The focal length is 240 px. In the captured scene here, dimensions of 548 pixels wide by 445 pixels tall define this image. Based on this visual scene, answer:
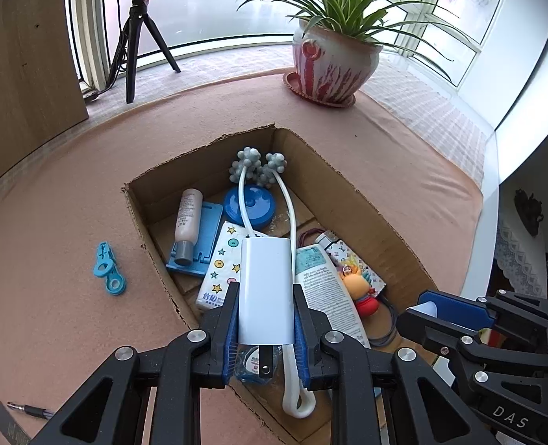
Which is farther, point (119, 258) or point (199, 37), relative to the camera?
point (199, 37)

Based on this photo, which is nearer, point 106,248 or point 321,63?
point 106,248

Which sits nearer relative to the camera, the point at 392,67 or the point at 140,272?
the point at 140,272

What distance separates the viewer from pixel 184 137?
311mm

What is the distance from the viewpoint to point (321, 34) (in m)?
0.29

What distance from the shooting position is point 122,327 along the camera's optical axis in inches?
6.63

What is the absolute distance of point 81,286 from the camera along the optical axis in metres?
0.17

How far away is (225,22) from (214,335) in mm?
752

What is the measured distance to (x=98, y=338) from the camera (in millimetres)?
155

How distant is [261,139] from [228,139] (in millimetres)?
38

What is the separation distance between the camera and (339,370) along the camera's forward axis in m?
0.06

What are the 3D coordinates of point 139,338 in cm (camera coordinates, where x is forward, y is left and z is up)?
(16.8, 11.4, -10.0)

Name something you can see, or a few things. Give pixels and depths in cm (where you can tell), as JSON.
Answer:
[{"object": "cardboard box", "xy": [378, 216], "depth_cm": 19.7}, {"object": "blue clip", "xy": [108, 267], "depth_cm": 16.3}, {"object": "pen", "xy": [30, 410]}, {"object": "small bottle", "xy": [187, 221], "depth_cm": 20.4}, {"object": "tissue pack", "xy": [220, 267], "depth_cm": 18.7}, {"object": "massage roller", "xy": [260, 167], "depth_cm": 24.3}]

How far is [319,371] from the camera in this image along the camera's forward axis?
0.219 ft

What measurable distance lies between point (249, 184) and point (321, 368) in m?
0.20

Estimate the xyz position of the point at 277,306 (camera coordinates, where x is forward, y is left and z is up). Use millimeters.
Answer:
(97, -2, -35)

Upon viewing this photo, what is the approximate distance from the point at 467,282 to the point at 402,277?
0.628 feet

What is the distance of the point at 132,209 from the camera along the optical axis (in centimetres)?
16.9
